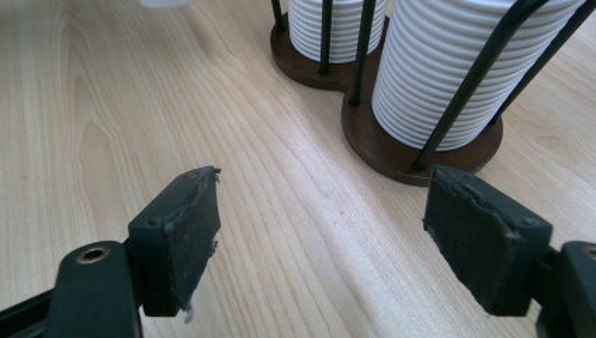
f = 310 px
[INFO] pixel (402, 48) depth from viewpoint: 15.8 centimeters
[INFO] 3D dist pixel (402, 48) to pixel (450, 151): 7.6 centimeters
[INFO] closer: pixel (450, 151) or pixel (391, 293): Pixel (391, 293)
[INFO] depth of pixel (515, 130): 21.5 centimeters
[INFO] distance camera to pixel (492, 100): 15.8 centimeters
